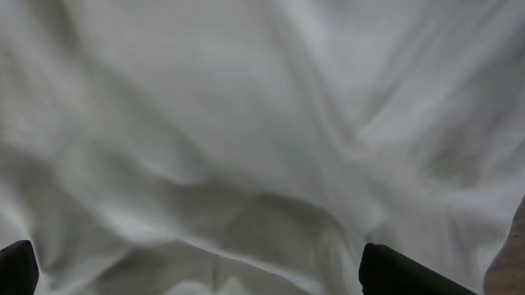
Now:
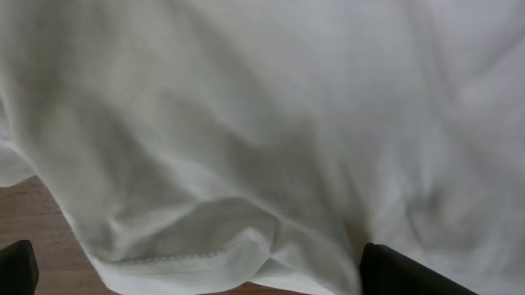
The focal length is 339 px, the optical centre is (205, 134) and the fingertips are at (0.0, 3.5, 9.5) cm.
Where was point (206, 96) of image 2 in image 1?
[130, 144]
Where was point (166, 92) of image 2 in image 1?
[93, 145]
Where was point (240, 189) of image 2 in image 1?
[175, 230]
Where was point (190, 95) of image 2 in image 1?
[115, 143]
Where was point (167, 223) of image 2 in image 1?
[102, 271]
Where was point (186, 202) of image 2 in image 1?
[120, 248]
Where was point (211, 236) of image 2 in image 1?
[146, 284]
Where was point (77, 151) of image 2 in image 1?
[4, 204]
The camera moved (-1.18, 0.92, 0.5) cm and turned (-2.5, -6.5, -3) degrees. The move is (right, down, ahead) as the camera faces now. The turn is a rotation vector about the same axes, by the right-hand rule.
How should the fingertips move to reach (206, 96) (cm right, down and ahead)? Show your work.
Match in image 1: (130, 144)
Lens distortion: small
Corrected for the turn = (130, 144) rotated by (2.5, 6.5, 3) degrees = (169, 126)
Shift in x = 169 − 206 = -37 px
Pixels from centre = 169 − 205 = -36 px
Depth = (focal length × move right − pixels from centre × move ahead) / shift = (339 × (-1.18) − (-36) × 0.5) / (-37) = (-400.02 − (-18)) / (-37) = -382.02 / (-37) = 10.3 cm
Right of the camera = (x − centre x) × depth / focal length = (206 − 205) × 10.3 / 339 = 0.0 cm
Down from the camera = (y − centre y) × depth / focal length = (96 − 134) × 10.3 / 339 = -1.2 cm
From the fingertips = (right, down, depth) − fingertips = (0.0, -1.2, 10.3) − (0.0, 3.5, 9.5) = (0.0, -4.7, 0.8) cm
Between the fingers? no
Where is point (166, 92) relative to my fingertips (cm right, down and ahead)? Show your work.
Match in image 1: (93, 145)
Lens distortion: small
Corrected for the turn = (93, 145) rotated by (2.5, 6.5, 3) degrees = (134, 125)
Shift in y = 125 − 92 = 33 px
Pixels from centre = 125 − 134 = -9 px
Depth = (focal length × move down − pixels from centre × move ahead) / shift = (339 × 0.92 − (-9) × 0.5) / 33 = (311.88 − (-4.5)) / 33 = 316.38 / 33 = 9.6 cm
Right of the camera = (x − centre x) × depth / focal length = (166 − 205) × 9.6 / 339 = -1.1 cm
Down from the camera = (y − centre y) × depth / focal length = (92 − 134) × 9.6 / 339 = -1.2 cm
From the fingertips = (right, down, depth) − fingertips = (-1.1, -1.2, 9.6) − (0.0, 3.5, 9.5) = (-1.1, -4.7, 0.1) cm
Between the fingers? no
